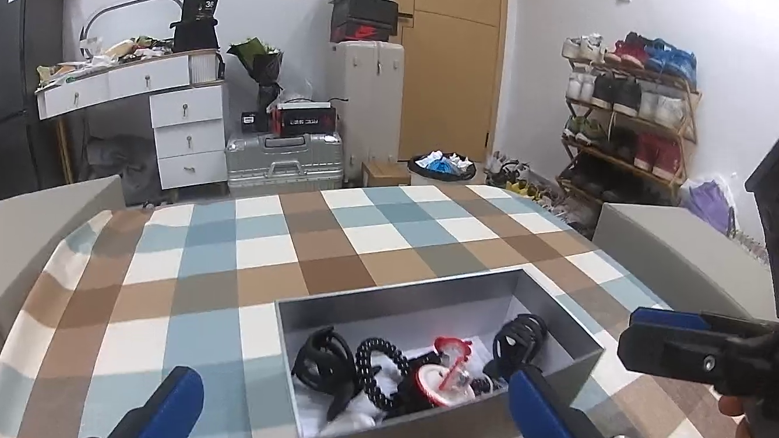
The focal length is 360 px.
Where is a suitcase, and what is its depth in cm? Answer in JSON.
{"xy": [265, 165], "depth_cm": 134.7}
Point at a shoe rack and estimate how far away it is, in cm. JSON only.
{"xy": [634, 123], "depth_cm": 110.7}
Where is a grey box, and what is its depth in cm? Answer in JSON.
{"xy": [405, 314], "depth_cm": 23.7}
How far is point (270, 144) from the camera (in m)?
1.314
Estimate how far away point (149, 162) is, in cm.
158.5
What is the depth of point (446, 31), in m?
1.818
